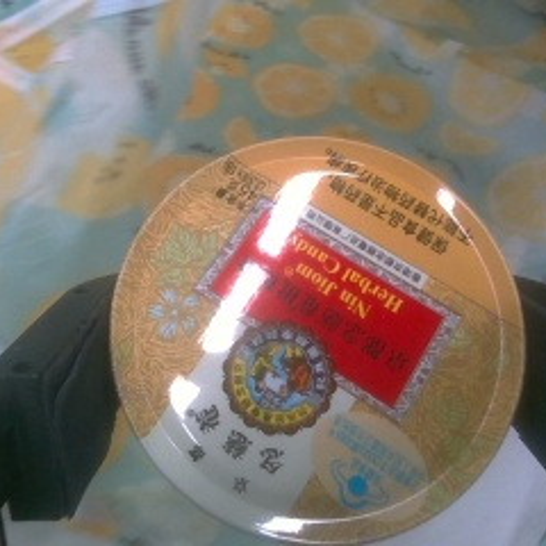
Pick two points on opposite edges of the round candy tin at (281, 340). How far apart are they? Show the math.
Actual span ≈ 6.1 cm
Opposite edges: (112, 340), (522, 340)
Apparent span = 522 - 112 = 410 px
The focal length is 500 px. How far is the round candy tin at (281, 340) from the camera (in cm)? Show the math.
Depth = focal length * actual span / apparent span = 500 * 6.1 / 410 = 7.4 cm
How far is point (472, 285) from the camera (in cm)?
7.6
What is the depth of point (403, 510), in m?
0.070
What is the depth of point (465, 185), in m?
0.276
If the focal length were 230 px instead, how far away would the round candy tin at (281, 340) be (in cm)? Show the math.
Depth = focal length * actual span / apparent span = 230 * 6.1 / 410 = 3.4 cm
